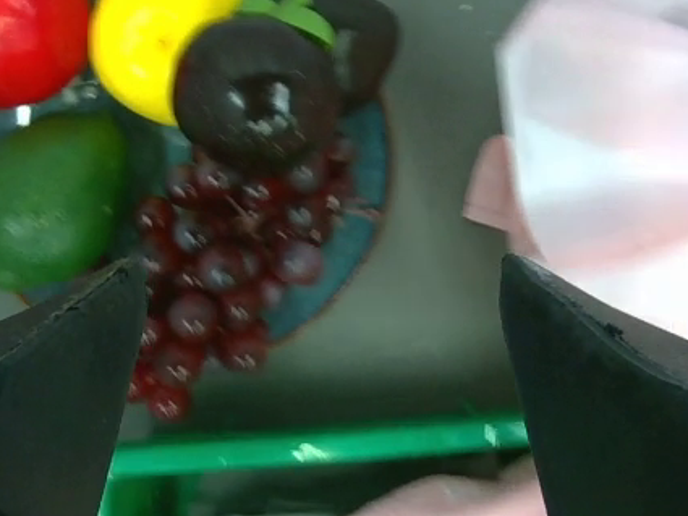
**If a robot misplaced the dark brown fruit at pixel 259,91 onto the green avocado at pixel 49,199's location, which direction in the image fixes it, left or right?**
right

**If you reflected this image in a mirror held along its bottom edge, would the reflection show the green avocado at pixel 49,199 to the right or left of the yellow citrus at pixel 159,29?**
left

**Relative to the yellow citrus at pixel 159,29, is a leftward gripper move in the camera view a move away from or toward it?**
toward

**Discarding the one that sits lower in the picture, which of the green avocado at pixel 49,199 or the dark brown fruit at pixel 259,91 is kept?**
the dark brown fruit

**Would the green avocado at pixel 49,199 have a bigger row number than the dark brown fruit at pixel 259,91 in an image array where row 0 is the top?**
yes

